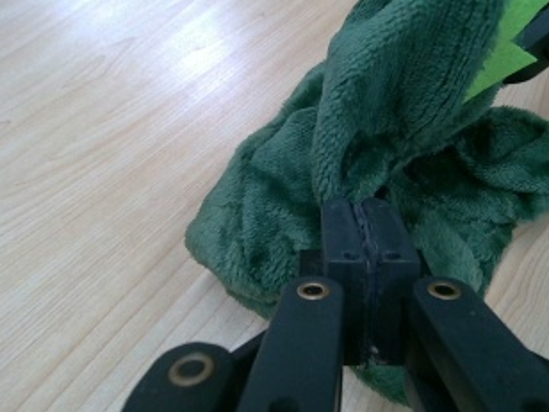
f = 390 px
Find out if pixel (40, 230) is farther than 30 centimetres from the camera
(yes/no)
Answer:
No
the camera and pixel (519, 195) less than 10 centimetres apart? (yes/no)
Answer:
No
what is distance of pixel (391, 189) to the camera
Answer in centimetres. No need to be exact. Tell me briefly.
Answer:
The camera sees pixel (391, 189) at a depth of 17 centimetres.
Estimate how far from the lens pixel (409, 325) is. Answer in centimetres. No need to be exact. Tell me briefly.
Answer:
Pixel (409, 325) is at a depth of 7 centimetres.
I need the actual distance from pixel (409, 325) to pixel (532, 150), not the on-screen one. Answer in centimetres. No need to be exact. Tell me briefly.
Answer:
The vector from pixel (409, 325) to pixel (532, 150) has a length of 13 centimetres.
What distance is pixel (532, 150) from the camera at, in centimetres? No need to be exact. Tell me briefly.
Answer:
From the viewpoint of this photo, pixel (532, 150) is 15 centimetres away.
